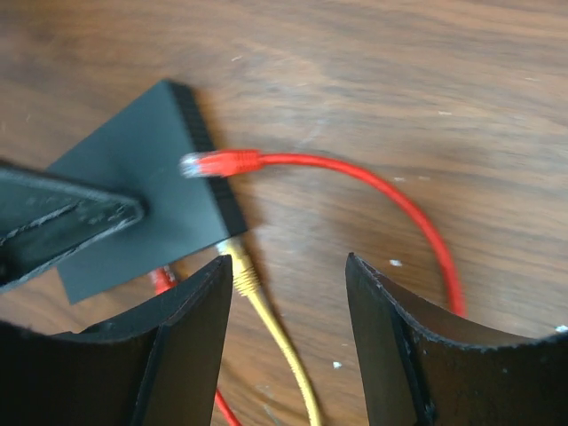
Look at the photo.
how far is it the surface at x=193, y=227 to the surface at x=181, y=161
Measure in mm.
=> Estimated: 39 mm.
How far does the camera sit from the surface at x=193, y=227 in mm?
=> It's 205 mm away.
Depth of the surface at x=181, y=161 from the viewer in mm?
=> That's 201 mm.
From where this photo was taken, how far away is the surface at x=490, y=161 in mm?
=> The surface at x=490, y=161 sits about 161 mm away.
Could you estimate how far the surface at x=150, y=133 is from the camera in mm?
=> Roughly 207 mm from the viewpoint.
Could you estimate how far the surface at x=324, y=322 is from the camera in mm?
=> Looks like 208 mm.
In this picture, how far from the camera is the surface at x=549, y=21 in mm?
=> The surface at x=549, y=21 sits about 145 mm away.
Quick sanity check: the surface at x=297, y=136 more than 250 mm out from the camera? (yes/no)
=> no
